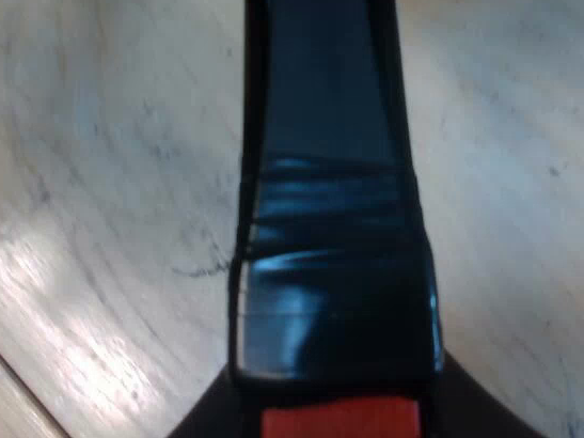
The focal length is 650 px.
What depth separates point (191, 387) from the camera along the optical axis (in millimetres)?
215

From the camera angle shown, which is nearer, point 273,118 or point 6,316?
point 273,118

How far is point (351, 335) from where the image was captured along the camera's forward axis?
0.08m

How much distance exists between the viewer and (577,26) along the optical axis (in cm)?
23.4

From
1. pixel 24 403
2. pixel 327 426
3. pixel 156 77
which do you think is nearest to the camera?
pixel 327 426

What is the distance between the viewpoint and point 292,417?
0.08 meters

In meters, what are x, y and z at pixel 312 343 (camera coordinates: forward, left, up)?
(0.079, -0.002, -0.015)

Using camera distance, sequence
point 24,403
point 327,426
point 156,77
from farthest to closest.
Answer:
point 156,77
point 24,403
point 327,426

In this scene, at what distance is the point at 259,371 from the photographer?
79 millimetres

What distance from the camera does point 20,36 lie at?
0.819ft

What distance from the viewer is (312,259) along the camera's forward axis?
0.08 m

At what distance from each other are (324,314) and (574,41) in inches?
7.76

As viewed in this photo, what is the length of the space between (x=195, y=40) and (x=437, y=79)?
0.294ft

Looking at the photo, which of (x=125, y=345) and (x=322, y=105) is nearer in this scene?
(x=322, y=105)

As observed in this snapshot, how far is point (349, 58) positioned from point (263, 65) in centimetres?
1.1

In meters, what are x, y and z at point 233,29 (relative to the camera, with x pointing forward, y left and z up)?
(0.244, 0.022, 0.070)

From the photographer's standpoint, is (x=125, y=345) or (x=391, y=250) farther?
(x=125, y=345)

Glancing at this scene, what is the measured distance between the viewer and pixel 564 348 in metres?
0.21

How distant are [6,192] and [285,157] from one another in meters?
0.18

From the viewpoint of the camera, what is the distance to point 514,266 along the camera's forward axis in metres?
0.22

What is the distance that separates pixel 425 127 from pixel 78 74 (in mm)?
128

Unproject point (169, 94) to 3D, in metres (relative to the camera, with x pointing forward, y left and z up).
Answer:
(0.240, 0.044, 0.045)

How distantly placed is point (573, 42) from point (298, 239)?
19.3cm
